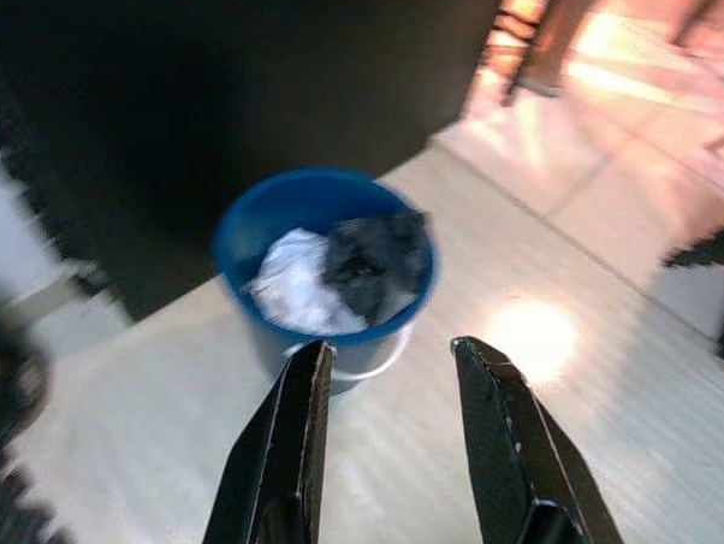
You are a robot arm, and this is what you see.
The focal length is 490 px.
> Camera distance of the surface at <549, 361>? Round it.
0.92 m
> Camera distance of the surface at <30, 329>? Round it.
0.84 m
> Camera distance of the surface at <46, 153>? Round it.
0.53 m
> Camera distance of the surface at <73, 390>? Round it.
0.79 m
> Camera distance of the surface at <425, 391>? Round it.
0.86 m
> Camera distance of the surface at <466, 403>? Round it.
0.10 m
